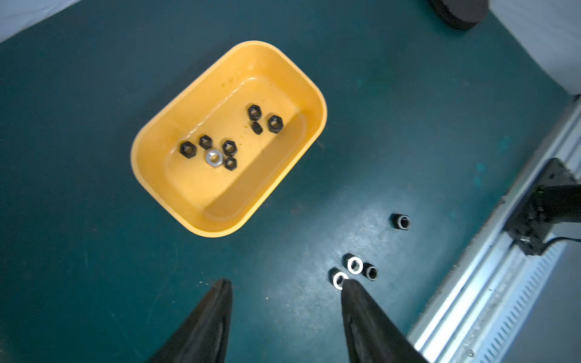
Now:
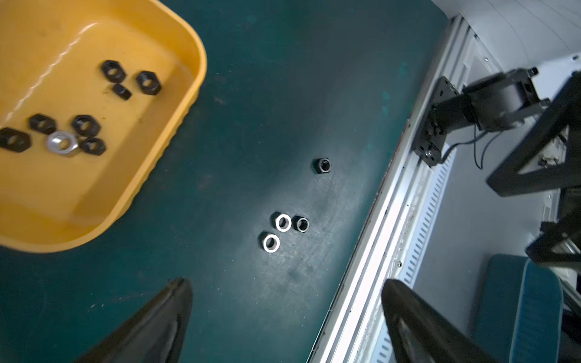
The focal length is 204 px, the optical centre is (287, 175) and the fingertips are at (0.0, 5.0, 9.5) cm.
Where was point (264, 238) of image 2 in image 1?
[335, 273]
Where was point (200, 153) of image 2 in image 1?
[298, 185]
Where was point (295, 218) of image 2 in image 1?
[366, 264]
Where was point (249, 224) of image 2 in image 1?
[323, 257]
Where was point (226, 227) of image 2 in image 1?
[305, 253]
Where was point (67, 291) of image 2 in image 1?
[188, 264]
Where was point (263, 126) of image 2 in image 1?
[352, 173]
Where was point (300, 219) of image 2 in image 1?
[370, 267]
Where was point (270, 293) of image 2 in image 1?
[329, 327]
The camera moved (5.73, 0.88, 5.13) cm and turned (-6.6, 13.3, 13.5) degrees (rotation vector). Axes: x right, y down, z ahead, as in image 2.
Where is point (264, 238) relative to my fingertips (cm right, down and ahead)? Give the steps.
Match in image 1: (335, 273)
Lens distortion: small
Corrected for the turn = (335, 273) rotated by (6.6, -13.3, -13.5) degrees = (303, 235)
Parallax in x = 303 - 264 = 39 px
Pixels from centre = 303 - 287 = 16 px
Depth = (focal length * move right - pixels from centre * move ahead) / parallax = (204 * 5.73 - 16 * 5.13) / 39 = (1168.92 - 82.08) / 39 = 1086.84 / 39 = 27.9 cm
Right of the camera: about -3.1 cm
Down from the camera: about 8.0 cm
Offset = (right, down, depth) - fingertips = (-3.1, 8.0, 27.9) - (0.0, 5.0, 9.5) = (-3.1, 3.0, 18.4) cm
Is that point where the fingertips would close? no
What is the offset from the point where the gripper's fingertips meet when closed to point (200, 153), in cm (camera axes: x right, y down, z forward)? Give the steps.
Match in image 1: (298, 185)
Lens distortion: small
Corrected for the turn = (298, 185) rotated by (6.6, -13.3, -13.5) degrees = (250, 164)
Parallax in x = 250 - 200 = 50 px
Pixels from centre = 250 - 287 = -37 px
Depth = (focal length * move right - pixels from centre * move ahead) / parallax = (204 * 5.73 - (-37) * 5.13) / 50 = (1168.92 - (-189.81)) / 50 = 1358.73 / 50 = 27.2 cm
Right of the camera: about -11.6 cm
Down from the camera: about -2.7 cm
Offset = (right, down, depth) - fingertips = (-11.6, -2.7, 27.2) - (0.0, 5.0, 9.5) = (-11.6, -7.7, 17.7) cm
Is that point where the fingertips would close? no
